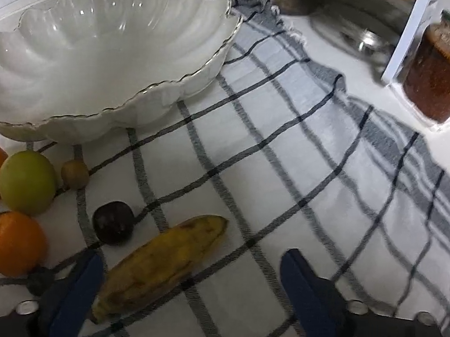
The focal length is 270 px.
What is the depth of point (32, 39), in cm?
27.2
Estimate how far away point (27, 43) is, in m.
0.269
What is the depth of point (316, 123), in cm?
23.7
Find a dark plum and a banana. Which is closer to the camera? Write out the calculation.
Dark plum: at (112, 228), depth: about 16.8 cm
Banana: at (162, 270), depth: about 14.7 cm
Depths: 14.7 < 16.8
Answer: banana
